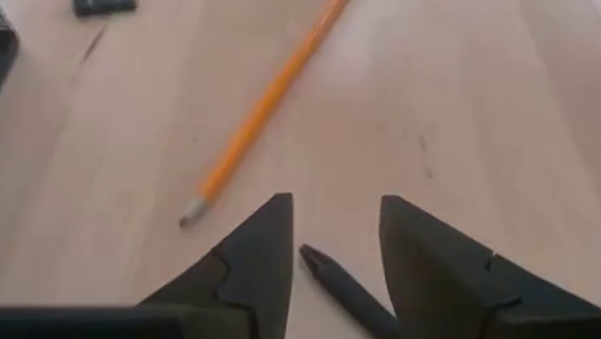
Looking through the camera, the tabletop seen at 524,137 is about 21.3 cm away.
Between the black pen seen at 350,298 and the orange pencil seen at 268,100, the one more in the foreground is the black pen.
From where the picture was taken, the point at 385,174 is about 19.6 cm away.
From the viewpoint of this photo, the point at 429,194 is 19.2 cm away.
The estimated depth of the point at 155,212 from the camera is 17.9 cm.
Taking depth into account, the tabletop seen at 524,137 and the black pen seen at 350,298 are 11.7 cm apart.
